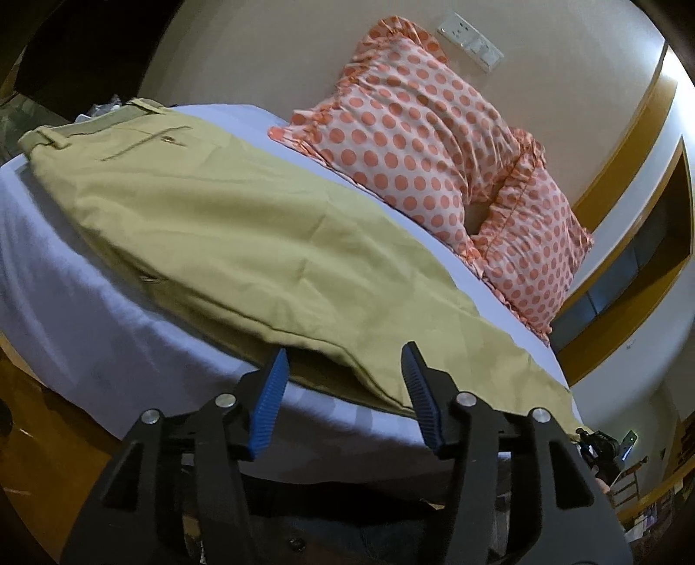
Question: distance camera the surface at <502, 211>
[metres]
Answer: 0.599 metres

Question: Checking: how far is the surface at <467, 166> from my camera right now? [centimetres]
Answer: 52.7 centimetres

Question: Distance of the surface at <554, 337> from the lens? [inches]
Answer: 55.0 inches

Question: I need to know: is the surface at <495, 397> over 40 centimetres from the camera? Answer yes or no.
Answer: No

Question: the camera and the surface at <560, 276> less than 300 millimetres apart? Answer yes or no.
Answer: No

